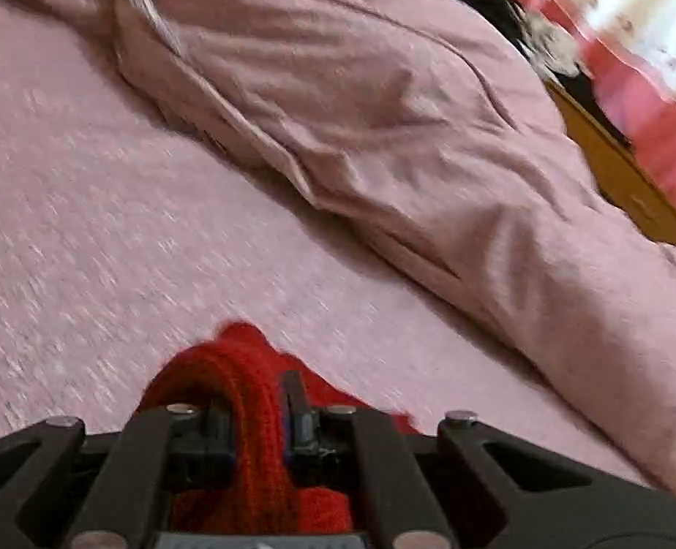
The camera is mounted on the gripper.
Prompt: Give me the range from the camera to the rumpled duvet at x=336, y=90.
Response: 568 millimeters

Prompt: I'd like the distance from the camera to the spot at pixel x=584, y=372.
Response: 624 millimeters

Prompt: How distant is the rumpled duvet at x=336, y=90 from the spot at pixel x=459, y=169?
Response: 157 millimeters

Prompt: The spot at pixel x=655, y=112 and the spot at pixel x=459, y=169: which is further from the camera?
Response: the spot at pixel x=655, y=112

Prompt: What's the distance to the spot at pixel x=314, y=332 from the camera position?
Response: 462 millimeters

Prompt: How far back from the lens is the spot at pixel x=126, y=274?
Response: 371 millimeters

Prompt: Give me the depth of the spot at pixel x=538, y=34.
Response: 2192 millimeters

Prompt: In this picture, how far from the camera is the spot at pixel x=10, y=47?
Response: 476 millimeters

